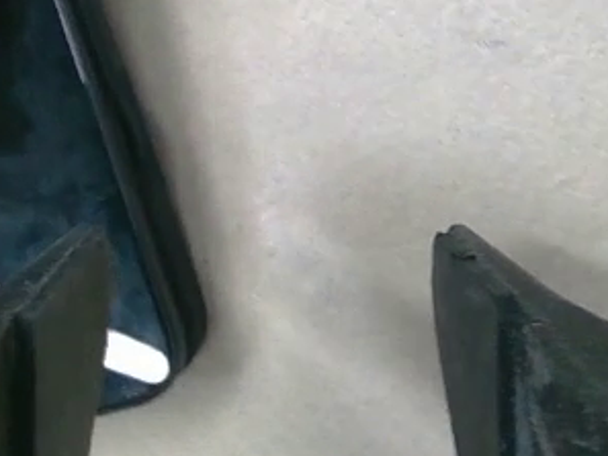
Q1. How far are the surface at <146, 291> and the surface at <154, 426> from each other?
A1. A straight line from the surface at <146, 291> to the surface at <154, 426> would be 4.1 cm long.

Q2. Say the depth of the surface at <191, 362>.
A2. The camera is separated from the surface at <191, 362> by 18.7 cm.

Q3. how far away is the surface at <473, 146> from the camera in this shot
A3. Along the camera's viewing axis, the surface at <473, 146> is 16.2 cm out.

